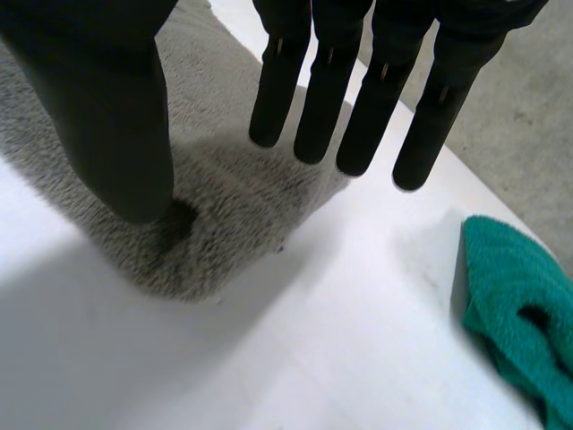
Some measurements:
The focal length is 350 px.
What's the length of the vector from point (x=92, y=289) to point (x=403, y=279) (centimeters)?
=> They're about 22.0 centimeters apart.
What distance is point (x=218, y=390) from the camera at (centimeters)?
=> Approximately 16.8 centimeters.
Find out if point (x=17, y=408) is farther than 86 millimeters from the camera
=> Yes
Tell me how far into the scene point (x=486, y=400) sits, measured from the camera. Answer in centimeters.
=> Maybe 26.0 centimeters.
